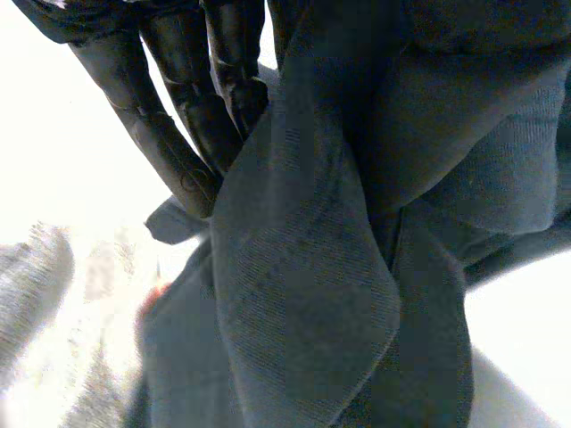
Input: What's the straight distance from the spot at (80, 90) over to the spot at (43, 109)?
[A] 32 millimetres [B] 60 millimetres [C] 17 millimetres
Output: B
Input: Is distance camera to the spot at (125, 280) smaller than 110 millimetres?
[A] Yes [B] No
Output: B
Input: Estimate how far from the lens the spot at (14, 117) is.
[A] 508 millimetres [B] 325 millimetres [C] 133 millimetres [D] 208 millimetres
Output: A
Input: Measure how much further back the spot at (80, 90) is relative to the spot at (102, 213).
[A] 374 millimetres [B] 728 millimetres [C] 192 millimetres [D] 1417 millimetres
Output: C
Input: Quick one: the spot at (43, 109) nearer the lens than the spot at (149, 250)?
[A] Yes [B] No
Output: B
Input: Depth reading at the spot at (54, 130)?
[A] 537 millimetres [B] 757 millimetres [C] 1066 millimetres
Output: A
